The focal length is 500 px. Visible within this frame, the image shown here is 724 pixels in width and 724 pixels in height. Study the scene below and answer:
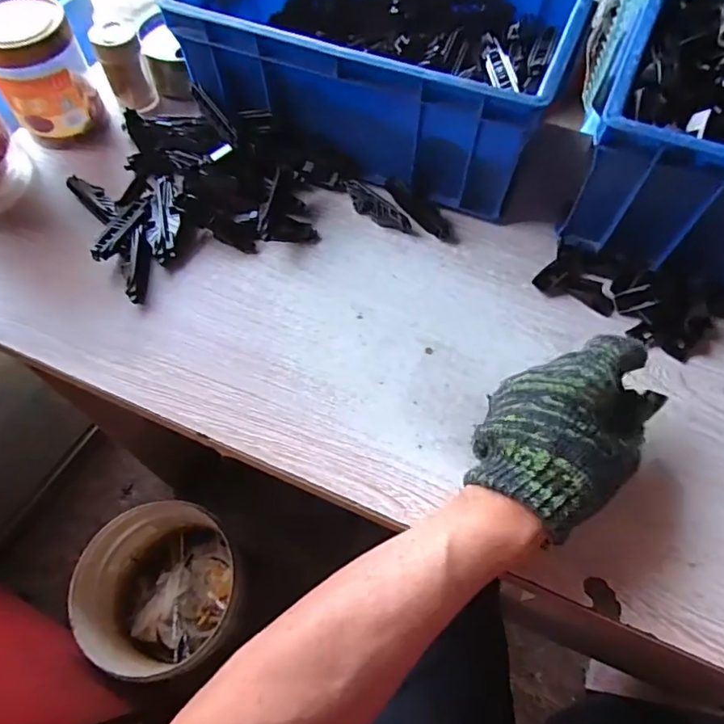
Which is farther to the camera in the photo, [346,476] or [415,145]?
[415,145]

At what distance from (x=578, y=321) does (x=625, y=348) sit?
0.115 meters

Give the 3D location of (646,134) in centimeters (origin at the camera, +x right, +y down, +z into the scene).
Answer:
(20.0, -16.0, 36.0)

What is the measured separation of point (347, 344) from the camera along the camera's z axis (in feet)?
1.378

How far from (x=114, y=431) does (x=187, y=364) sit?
2.022 ft

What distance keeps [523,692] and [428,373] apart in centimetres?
83.7

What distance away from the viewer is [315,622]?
278 mm

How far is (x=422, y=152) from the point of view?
0.451 m

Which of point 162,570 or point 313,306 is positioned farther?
point 162,570

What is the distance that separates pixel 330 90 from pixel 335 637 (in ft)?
1.347

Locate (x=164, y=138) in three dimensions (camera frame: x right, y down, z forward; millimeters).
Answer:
(-185, -209, 472)

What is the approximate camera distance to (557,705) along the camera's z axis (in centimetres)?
92.0

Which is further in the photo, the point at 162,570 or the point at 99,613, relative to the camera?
the point at 162,570

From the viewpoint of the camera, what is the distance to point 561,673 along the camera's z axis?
949 mm

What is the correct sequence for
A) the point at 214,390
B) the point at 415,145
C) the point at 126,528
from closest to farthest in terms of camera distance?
the point at 214,390, the point at 415,145, the point at 126,528

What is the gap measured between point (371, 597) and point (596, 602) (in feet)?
0.512

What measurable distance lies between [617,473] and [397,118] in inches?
12.84

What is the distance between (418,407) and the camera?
392 millimetres

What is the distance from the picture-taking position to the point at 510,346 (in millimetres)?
420

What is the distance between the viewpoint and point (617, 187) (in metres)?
0.405

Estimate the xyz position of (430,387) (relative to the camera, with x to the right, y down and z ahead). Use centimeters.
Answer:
(5.4, 2.0, 40.2)

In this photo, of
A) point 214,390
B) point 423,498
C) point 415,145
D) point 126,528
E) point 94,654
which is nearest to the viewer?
point 423,498

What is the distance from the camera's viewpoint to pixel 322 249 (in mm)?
468
